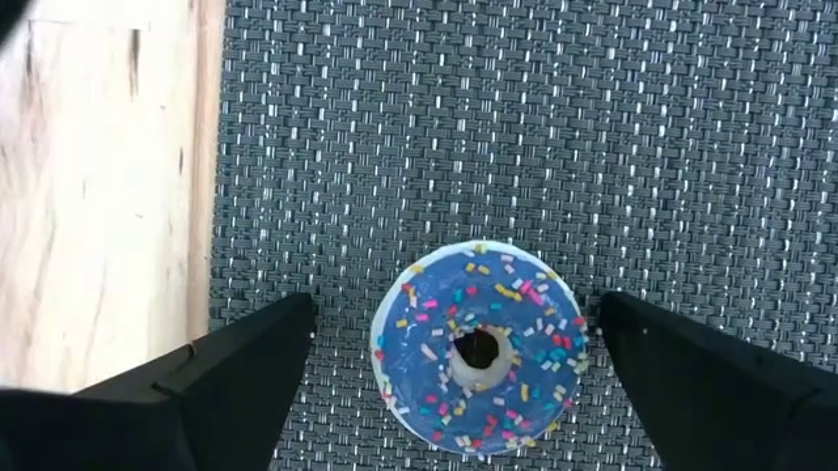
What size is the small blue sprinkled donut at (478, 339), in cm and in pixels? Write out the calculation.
Physical size ~ 4.5 cm
Edges: (430, 443), (525, 253)
Size in the image = sqrt((525 - 430)**2 + (443 - 253)**2) = 212 px
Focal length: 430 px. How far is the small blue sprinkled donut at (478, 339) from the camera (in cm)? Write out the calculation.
Distance = focal length * physical size / size in the image = 430 * 4.5 / 212 = 9.1 cm
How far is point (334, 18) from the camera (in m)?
0.10
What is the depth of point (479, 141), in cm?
9.9
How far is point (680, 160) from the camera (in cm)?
10.0
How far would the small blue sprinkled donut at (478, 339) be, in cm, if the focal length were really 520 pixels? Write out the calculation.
Distance = focal length * physical size / size in the image = 520 * 4.5 / 212 = 11.0 cm
